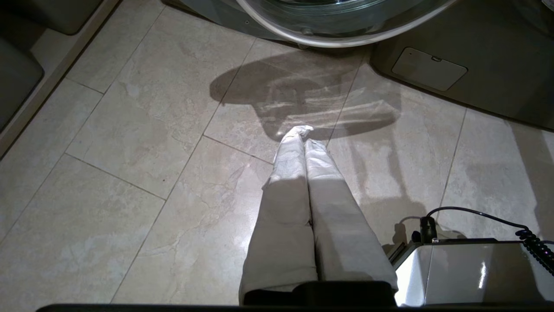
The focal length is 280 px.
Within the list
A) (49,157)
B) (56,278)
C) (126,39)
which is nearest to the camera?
(56,278)

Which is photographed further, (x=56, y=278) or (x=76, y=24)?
(x=76, y=24)

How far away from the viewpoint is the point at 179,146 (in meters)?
0.785

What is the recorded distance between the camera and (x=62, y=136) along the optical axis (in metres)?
0.798

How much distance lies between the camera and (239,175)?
0.759 metres

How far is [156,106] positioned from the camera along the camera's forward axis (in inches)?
32.40

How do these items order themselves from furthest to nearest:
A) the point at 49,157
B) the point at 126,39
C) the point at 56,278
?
1. the point at 126,39
2. the point at 49,157
3. the point at 56,278

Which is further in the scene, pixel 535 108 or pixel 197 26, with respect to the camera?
pixel 197 26

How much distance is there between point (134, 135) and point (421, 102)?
2.745ft

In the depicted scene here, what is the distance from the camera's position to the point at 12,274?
0.693 meters

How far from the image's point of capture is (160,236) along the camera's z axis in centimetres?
71.4

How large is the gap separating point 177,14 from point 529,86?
39.73 inches

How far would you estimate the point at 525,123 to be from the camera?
2.552ft

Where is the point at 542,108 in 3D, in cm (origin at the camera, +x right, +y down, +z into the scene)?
(67.6, -12.4, 70.3)

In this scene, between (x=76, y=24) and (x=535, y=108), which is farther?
(x=76, y=24)

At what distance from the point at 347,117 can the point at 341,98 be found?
6.1 centimetres

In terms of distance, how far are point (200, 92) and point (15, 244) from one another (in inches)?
24.55

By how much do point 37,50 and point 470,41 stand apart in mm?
1164

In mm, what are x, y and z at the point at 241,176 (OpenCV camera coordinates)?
(-96, 50, 758)

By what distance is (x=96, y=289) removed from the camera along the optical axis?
26.76 inches

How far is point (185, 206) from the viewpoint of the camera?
0.736 meters

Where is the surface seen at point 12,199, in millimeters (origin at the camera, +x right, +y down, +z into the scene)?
(-715, 113, 748)

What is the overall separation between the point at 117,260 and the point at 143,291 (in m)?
0.104
